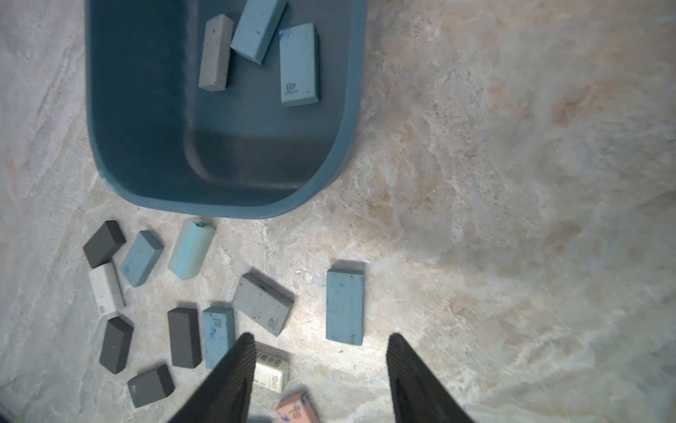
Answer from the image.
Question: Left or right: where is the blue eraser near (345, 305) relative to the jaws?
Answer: Right

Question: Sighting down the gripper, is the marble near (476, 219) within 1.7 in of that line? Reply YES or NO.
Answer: NO

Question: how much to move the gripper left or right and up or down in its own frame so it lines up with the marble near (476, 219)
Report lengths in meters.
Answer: Right 0.091 m; up 0.020 m

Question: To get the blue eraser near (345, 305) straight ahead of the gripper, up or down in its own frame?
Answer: Down

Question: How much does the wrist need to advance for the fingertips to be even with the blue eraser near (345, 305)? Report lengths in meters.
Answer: About 0.054 m

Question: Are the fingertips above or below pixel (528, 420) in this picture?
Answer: Above

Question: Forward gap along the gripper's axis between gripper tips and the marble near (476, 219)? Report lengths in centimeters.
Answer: About 6.4 cm

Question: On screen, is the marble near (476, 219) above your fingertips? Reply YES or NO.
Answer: YES

